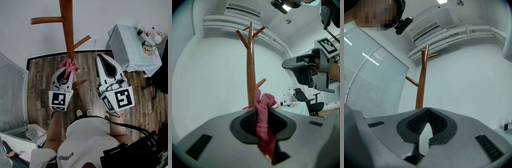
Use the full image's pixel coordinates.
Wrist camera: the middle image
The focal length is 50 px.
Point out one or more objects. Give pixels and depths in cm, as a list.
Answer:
- cloth (262, 110): 8.9 cm

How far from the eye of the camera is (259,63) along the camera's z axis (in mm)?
1113

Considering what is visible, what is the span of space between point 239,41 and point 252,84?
1.396m

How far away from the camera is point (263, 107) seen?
3.55 inches

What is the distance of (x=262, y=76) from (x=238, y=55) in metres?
0.666

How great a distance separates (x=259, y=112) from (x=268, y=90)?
3.265 feet

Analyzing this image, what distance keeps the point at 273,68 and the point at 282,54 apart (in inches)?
47.02

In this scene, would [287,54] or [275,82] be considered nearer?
[275,82]

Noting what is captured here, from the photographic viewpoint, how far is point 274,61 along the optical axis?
1.402 metres

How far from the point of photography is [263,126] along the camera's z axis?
0.080 m

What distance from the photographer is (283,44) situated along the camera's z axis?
127.8 centimetres

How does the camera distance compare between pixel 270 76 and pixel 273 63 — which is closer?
pixel 270 76

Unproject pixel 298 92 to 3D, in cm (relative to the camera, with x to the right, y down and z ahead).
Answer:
(138.3, 30.2, 128.4)

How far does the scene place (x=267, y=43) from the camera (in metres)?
1.519

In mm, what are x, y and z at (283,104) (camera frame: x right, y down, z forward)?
(622, 465, 955)

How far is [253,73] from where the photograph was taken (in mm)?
167

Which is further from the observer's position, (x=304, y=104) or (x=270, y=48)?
(x=270, y=48)

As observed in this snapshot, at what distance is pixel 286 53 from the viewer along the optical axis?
148.4 centimetres
